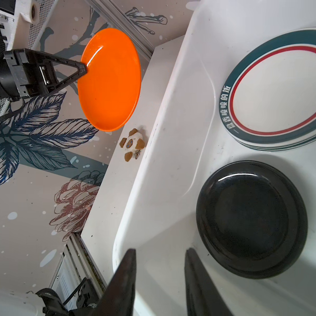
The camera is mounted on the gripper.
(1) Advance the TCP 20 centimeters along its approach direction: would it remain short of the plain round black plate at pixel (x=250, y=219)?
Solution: No.
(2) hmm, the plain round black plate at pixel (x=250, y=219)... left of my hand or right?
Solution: right
